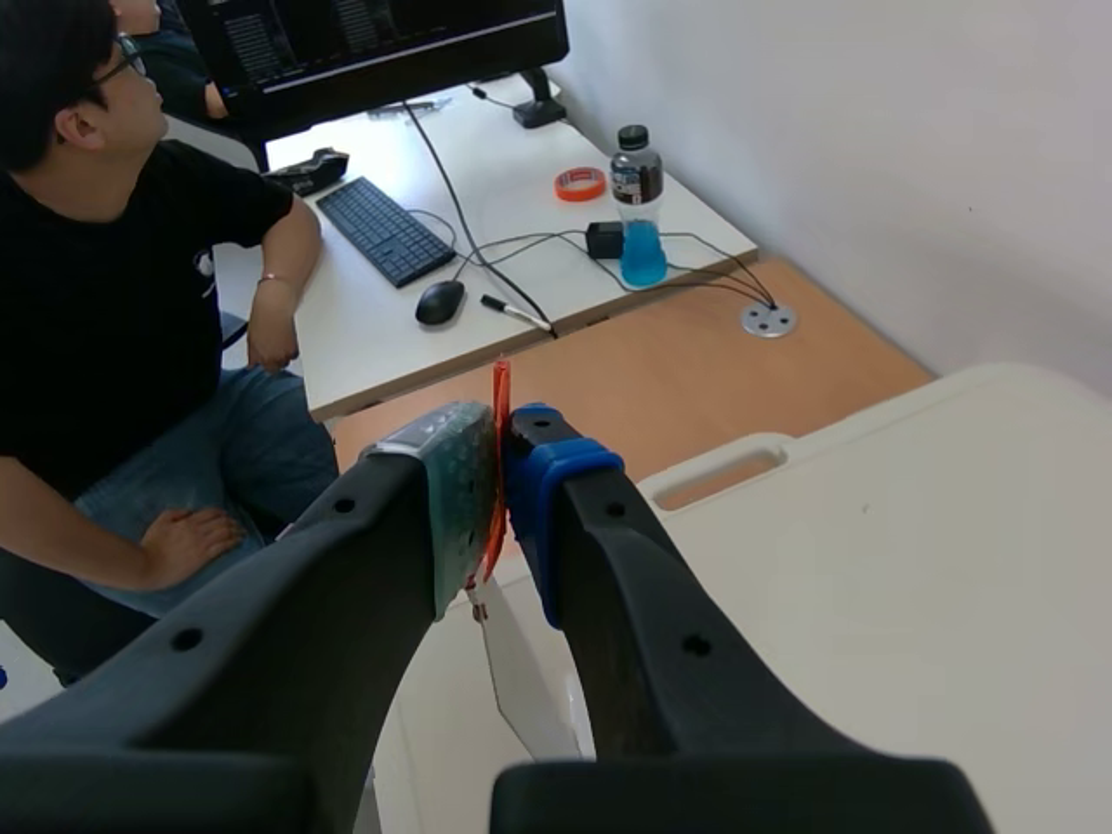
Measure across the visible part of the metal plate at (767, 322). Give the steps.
True span ≈ 7.1 cm
Edge pixels: (742, 321), (796, 321)
Span in the image = 796 - 742 = 54 px
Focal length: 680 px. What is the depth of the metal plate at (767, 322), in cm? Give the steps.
Distance = focal length * true span / span in the image = 680 * 7.1 / 54 = 89.4 cm
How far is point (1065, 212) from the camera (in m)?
0.589
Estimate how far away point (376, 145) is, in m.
1.510
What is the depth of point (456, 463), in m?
0.112
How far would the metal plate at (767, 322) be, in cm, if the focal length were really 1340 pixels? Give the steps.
Distance = focal length * true span / span in the image = 1340 * 7.1 / 54 = 176.2 cm
